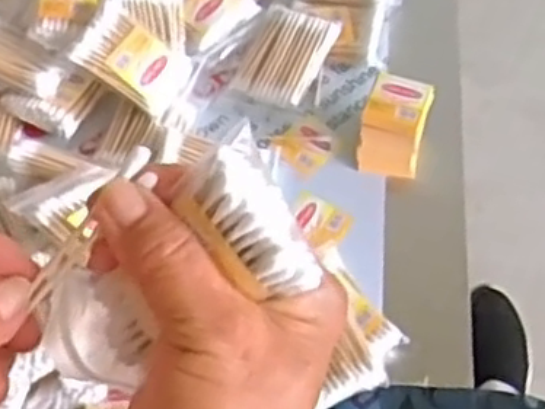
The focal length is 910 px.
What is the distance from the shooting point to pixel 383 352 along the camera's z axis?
555 mm

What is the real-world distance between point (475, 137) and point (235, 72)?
24.21 inches

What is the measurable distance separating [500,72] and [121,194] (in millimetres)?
1076

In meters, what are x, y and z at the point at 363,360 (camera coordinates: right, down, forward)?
(0.053, 0.091, 0.531)

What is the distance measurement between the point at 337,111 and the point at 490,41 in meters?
0.70

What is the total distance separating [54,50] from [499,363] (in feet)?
2.03

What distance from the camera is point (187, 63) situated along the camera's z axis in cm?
66.4

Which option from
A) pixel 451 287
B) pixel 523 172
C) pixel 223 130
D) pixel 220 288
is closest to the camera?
pixel 220 288

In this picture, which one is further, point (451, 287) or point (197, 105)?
point (197, 105)

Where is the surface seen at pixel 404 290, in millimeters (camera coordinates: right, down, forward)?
(86, 56, 592)

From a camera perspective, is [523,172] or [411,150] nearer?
[411,150]

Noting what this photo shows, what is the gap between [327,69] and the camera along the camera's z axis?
2.281 feet

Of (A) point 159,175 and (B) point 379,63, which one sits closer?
(A) point 159,175

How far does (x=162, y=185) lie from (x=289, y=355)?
0.07m

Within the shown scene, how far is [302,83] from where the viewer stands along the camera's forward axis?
26.38 inches

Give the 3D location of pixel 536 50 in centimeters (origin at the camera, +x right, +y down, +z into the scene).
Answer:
(38.2, -22.3, 129.7)

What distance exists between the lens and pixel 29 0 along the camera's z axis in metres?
0.68

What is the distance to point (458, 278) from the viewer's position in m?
0.59

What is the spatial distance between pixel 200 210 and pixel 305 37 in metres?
0.42

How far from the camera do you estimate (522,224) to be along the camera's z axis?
1.16m

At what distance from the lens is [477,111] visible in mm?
1243

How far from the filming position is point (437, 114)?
67.9 centimetres

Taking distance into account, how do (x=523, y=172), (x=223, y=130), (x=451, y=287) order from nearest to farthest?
(x=451, y=287) < (x=223, y=130) < (x=523, y=172)
